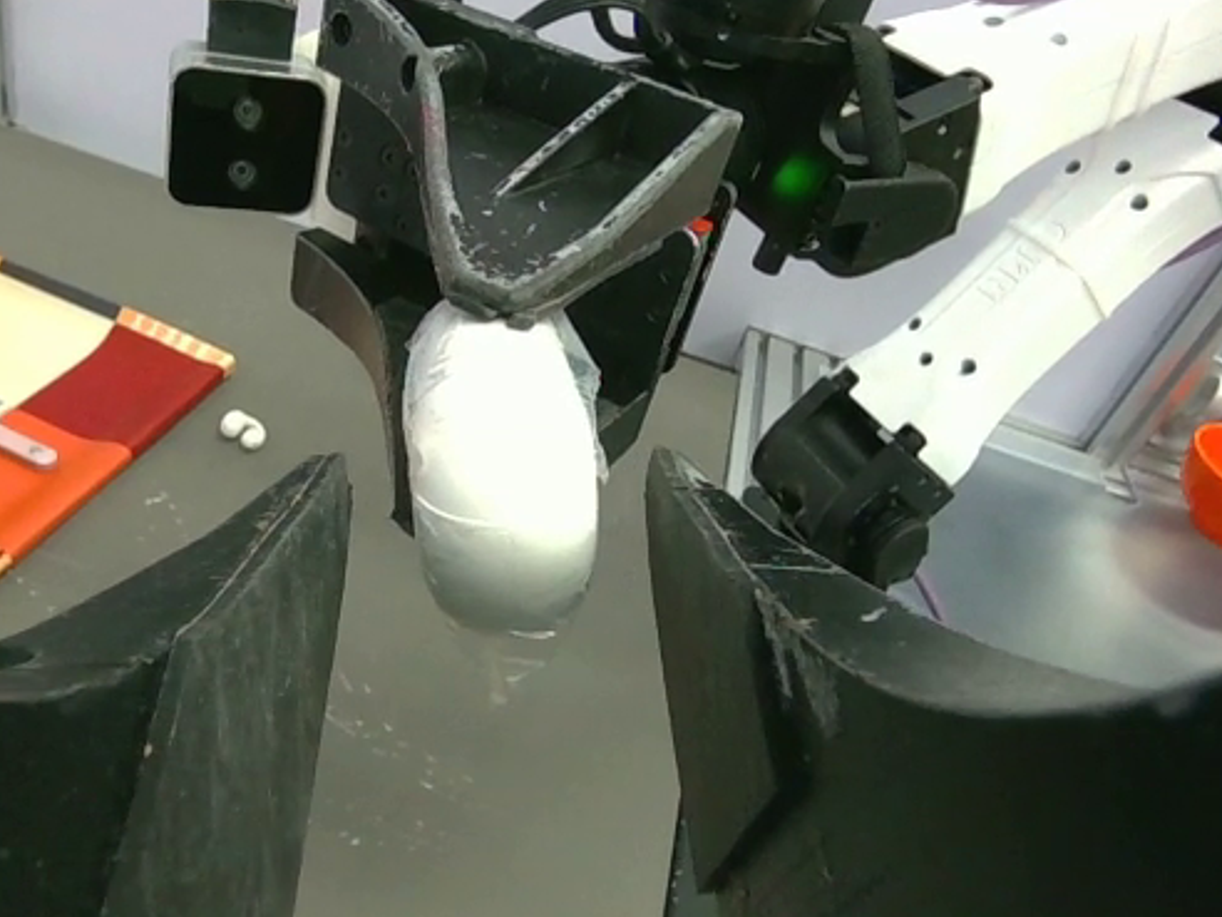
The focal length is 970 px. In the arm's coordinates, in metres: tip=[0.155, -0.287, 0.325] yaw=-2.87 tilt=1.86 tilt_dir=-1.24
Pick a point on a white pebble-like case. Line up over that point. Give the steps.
White pebble-like case: at (500, 426)
Spot straight below the gripper: (493, 476)
Gap right in the image ≈ -0.003 m
Gap up in the image ≈ -0.015 m, after correcting for the viewing angle (in raw pixels, the point is above the landing spot)
Image right, in the arm's axes = (cos(yaw), sin(yaw)) = (cos(-2.87), sin(-2.87)) = (-0.963, -0.268)
Image up, in the arm's axes = (-sin(yaw), cos(yaw)) = (0.268, -0.963)
Move = gap right × image right + gap up × image up = -0.003 × (-0.963, -0.268) + (-0.015) × (0.268, -0.963) = (-0.001, 0.015) m
Goal = tip + move = (0.155, -0.287) + (-0.001, 0.015) = (0.154, -0.272) m
Length of the move = √((-0.001)² + 0.015²) = 0.015 m
Lined up before the move (within 0.02 m)? 0.015 < 0.02, so yes
